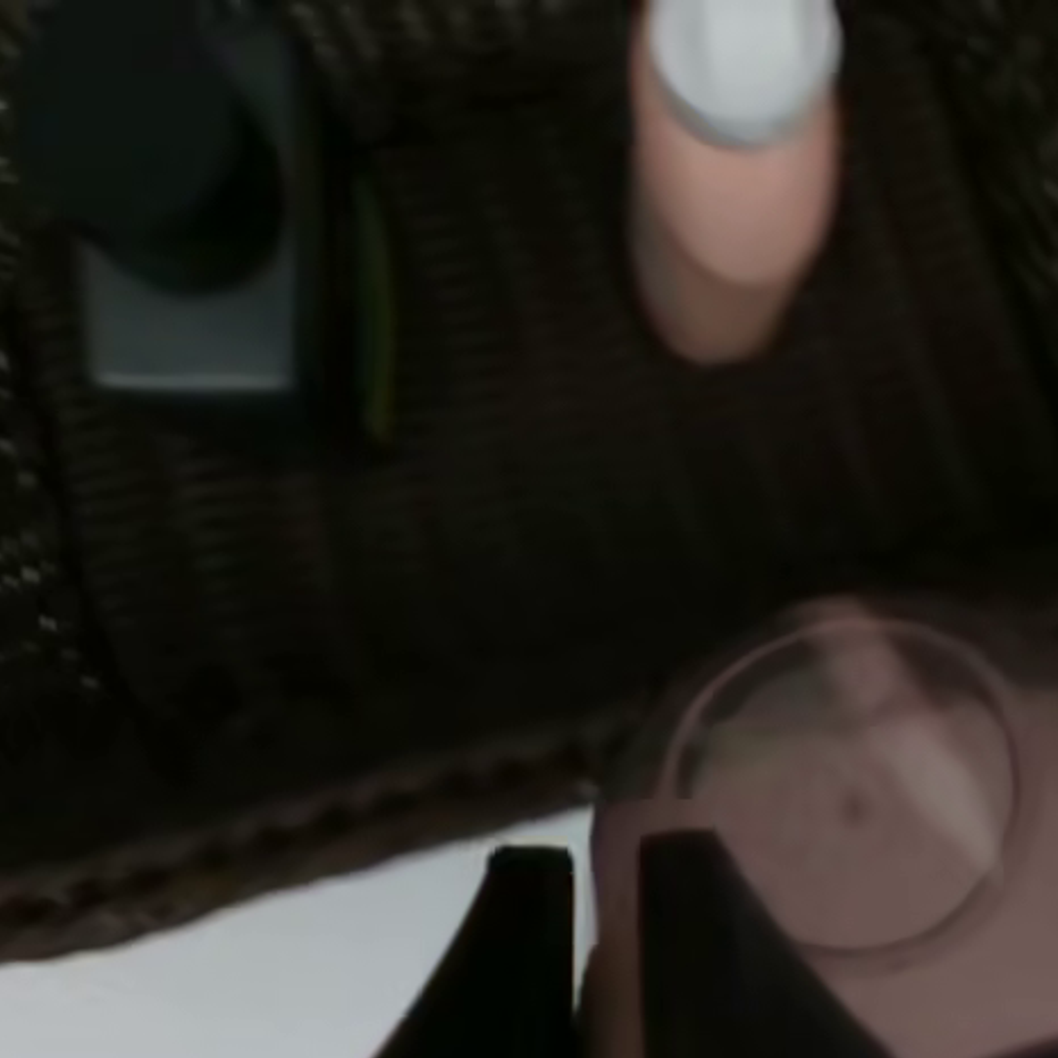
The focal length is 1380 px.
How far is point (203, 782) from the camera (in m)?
0.27
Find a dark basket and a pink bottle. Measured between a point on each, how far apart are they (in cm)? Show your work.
Dark basket: at (166, 679), depth: about 32.6 cm
Pink bottle: at (736, 153), depth: about 22.1 cm
Gap across the image: about 15.4 cm
Depth gap = 32.6 - 22.1 = 10.5 cm
Total distance = sqrt(gap across the image^2 + depth gap^2) = sqrt(15.4^2 + 10.5^2) = 18.6 cm
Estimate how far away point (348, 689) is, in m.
0.32
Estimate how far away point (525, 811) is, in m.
0.22
